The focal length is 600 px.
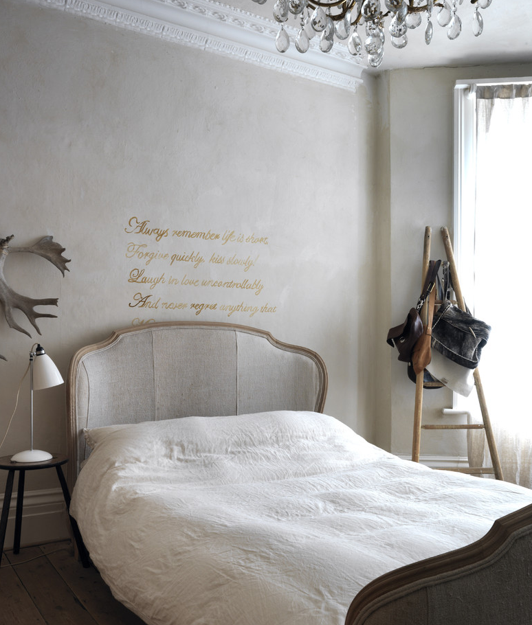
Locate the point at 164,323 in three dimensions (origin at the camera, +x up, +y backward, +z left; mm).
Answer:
(-59, -3083, 525)

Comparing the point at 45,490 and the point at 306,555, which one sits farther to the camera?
the point at 45,490

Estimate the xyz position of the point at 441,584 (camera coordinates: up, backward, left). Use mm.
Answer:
(-460, -1002, -297)

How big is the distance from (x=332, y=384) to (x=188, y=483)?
5.35ft

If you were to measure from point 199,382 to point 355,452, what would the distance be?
2.96 feet

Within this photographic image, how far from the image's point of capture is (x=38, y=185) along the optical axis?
2.84 m

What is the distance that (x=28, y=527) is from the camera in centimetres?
280

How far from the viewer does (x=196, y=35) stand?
327 cm

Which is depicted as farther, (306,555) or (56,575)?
(56,575)

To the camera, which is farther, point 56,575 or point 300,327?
point 300,327

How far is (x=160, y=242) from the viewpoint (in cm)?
316

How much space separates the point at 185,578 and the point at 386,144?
309 cm

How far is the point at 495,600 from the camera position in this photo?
104 centimetres

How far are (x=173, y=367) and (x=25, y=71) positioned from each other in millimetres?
1582

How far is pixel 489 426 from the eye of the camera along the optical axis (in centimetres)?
342

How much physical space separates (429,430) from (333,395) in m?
0.65

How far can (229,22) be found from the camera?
10.8 ft

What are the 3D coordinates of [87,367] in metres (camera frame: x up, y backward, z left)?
(-0.26, -2.81, 0.84)

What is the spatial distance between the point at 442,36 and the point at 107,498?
3041mm

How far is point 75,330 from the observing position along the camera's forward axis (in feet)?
9.61

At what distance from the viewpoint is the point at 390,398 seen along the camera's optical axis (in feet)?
12.5

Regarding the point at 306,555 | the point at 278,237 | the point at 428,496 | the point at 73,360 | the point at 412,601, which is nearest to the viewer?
the point at 412,601

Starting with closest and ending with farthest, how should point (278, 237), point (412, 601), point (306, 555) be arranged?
point (412, 601)
point (306, 555)
point (278, 237)
